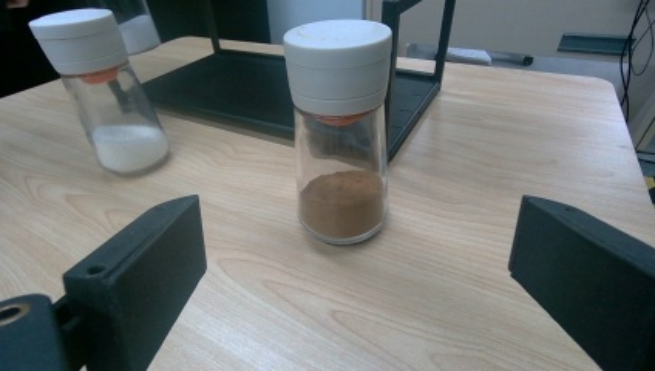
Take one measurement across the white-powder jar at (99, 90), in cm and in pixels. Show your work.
Real size ~ 4.9 cm
Edges: (74, 103), (135, 73)
Size in the image = sqrt((135 - 74)**2 + (103 - 73)**2) = 68 px
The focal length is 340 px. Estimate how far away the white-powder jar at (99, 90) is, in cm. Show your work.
Depth = focal length * real size / size in the image = 340 * 4.9 / 68 = 24.5 cm
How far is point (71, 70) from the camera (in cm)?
23.0
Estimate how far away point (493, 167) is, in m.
0.27
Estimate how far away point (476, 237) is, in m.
0.21
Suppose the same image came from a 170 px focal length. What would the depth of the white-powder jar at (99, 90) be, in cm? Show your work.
Depth = focal length * real size / size in the image = 170 * 4.9 / 68 = 12.3 cm
